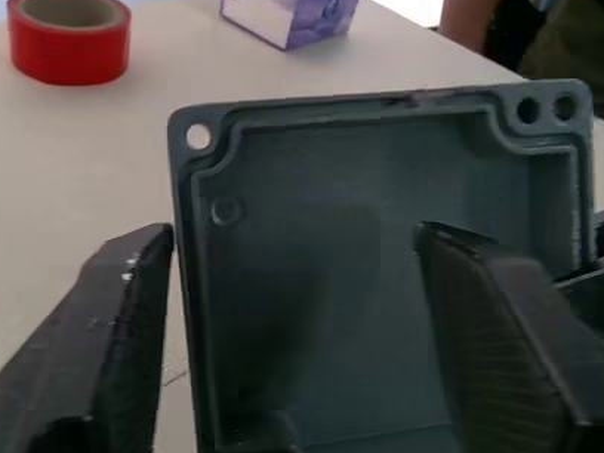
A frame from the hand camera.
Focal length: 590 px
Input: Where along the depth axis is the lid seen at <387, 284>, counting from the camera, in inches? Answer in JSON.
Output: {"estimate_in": 4.3}
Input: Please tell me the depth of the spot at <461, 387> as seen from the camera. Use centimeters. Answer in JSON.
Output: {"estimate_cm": 8.3}
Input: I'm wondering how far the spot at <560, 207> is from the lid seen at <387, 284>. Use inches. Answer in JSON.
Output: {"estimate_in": 1.4}
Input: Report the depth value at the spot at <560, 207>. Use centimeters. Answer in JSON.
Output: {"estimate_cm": 11.2}
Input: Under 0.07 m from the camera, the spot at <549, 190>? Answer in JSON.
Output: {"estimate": false}
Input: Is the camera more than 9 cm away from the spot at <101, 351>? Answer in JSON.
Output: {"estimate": false}
